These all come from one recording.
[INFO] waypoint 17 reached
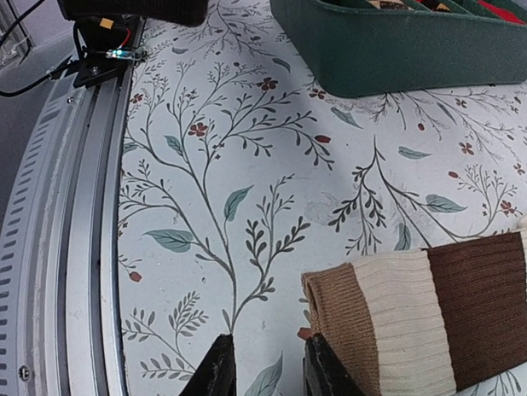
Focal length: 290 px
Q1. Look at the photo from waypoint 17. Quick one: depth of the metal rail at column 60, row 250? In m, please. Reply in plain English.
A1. The metal rail at column 60, row 250 sits about 0.170 metres away.

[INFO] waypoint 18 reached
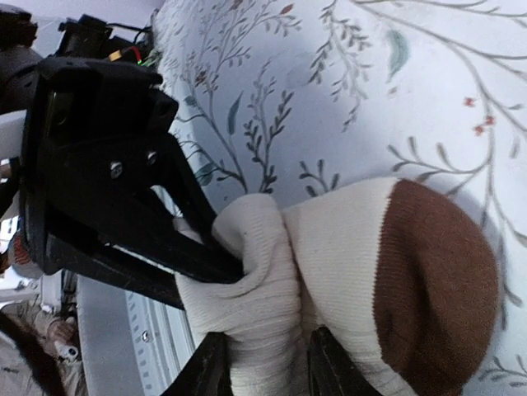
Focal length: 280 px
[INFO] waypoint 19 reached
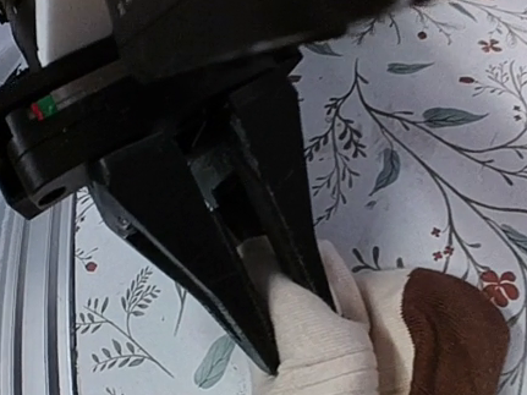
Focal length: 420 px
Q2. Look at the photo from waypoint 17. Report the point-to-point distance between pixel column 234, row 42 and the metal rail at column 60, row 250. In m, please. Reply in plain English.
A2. About 0.275 metres, straight-line.

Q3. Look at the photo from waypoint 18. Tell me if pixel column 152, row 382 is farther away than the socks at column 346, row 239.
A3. Yes

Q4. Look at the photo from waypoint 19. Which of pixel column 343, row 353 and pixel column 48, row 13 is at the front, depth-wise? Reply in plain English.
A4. Going with pixel column 48, row 13.

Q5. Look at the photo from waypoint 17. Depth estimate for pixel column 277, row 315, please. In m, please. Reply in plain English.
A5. 0.141 metres, roughly.

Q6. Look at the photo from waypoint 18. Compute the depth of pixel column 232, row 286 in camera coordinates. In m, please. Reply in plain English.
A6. Estimated at 0.089 metres.

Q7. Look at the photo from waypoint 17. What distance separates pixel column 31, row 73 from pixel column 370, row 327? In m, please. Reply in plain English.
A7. That's roughly 0.576 metres.

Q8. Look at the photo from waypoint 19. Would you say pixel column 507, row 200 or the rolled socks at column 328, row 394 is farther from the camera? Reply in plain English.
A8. That's pixel column 507, row 200.

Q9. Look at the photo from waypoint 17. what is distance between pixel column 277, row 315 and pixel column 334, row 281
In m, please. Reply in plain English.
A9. About 0.035 metres, straight-line.

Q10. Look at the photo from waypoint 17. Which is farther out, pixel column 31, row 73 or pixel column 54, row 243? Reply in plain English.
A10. It would be pixel column 31, row 73.

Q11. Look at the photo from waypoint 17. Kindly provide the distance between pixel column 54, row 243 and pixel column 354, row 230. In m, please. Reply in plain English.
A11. Close to 0.206 metres.

